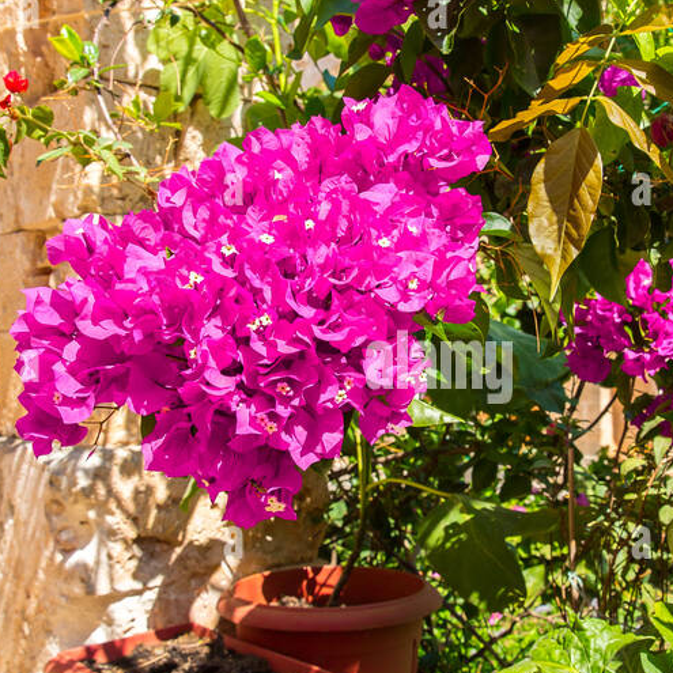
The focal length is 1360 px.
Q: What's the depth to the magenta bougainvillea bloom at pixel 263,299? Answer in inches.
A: Maybe 33.7 in.
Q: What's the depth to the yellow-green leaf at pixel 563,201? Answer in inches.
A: Maybe 35.6 in.
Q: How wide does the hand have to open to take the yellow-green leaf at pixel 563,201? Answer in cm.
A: 4.6 cm, roughly.
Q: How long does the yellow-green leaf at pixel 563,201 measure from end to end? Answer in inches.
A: I'd put the yellow-green leaf at pixel 563,201 at 4.2 in.
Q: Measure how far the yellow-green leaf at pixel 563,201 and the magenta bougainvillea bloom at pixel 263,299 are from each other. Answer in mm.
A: They're about 211 mm apart.
